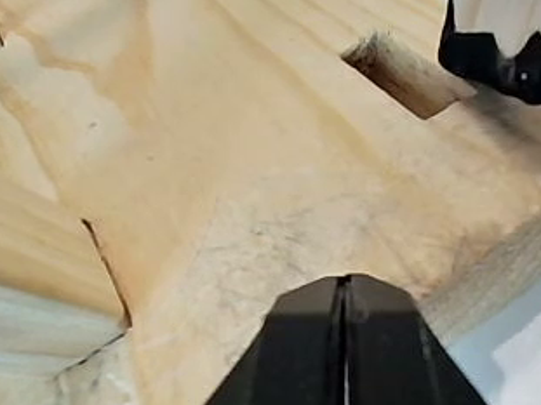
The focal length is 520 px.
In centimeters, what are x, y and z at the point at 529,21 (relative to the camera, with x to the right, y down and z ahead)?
(5.1, -3.6, 10.3)

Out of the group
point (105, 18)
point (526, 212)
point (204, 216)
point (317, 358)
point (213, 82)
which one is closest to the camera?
point (317, 358)

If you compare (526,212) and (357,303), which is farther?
(526,212)

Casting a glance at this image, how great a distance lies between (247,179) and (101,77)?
8.4 cm

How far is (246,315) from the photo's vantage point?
11.0 cm

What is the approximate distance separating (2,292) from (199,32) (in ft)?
0.39

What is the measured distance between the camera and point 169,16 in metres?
0.20

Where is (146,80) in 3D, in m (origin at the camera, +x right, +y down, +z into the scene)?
(-0.039, -0.038, 0.181)

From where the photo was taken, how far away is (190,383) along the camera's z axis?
4.11 inches

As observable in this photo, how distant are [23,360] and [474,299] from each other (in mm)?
92

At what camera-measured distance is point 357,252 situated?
109 mm

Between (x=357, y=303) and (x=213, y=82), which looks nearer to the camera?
(x=357, y=303)

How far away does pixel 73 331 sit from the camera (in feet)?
0.36

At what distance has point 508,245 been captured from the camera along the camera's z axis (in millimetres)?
102

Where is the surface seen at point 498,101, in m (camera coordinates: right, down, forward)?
(0.054, -0.024, 0.123)

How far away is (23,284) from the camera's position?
99 mm

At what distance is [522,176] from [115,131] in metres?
0.12

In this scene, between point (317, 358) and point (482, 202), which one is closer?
point (317, 358)

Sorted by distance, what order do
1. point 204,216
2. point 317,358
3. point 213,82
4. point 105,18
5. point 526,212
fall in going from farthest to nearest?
point 105,18 > point 213,82 > point 204,216 > point 526,212 > point 317,358

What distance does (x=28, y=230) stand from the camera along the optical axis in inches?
4.57

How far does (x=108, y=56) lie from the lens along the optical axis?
19.8 cm

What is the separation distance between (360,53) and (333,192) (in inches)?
2.20
